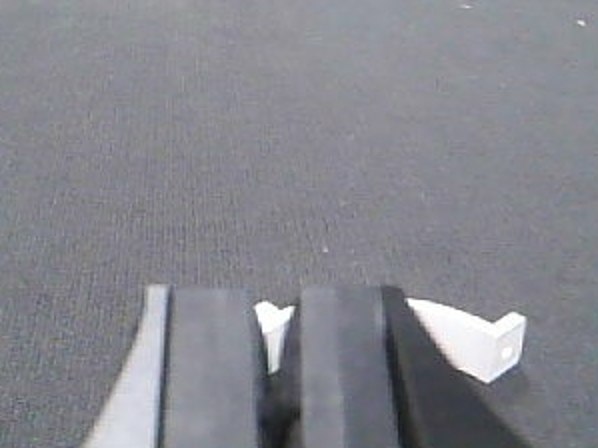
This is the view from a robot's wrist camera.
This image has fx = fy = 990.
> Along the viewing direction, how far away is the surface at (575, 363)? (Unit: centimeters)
39 cm
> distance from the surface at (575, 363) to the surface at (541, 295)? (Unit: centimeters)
5 cm
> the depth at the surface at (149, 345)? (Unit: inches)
4 in
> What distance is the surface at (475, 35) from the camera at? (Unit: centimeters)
74 cm
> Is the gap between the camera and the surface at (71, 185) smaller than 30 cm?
Nope
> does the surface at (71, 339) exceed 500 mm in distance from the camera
Nope
